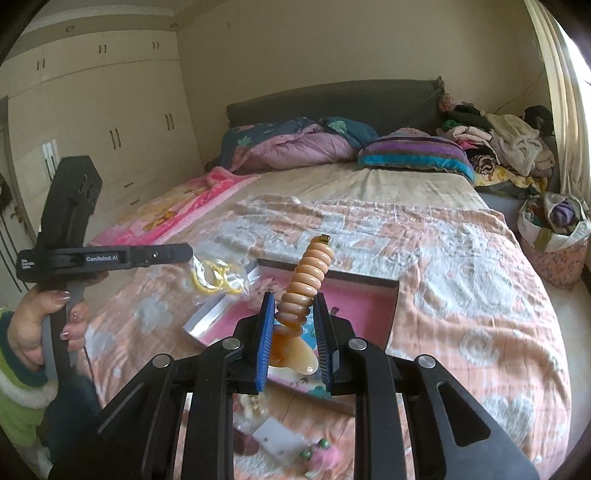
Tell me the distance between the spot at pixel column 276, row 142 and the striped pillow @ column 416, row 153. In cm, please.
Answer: 80.5cm.
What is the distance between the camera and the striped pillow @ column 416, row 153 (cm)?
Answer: 98.4cm.
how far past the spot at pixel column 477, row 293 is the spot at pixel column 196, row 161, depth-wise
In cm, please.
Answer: 241.7cm.
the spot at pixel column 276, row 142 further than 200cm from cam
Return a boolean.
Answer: False
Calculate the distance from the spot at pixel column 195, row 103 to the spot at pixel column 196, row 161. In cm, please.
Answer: 80.4cm.
